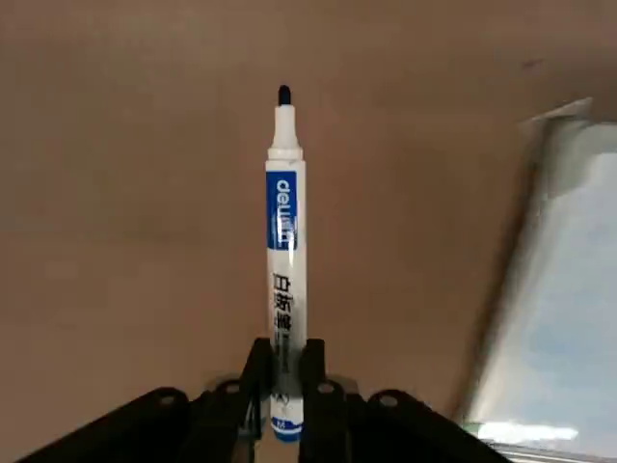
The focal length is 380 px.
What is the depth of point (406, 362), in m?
0.312
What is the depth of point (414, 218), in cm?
25.9
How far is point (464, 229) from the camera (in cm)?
25.8
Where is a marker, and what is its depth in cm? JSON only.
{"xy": [285, 193], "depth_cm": 12.7}
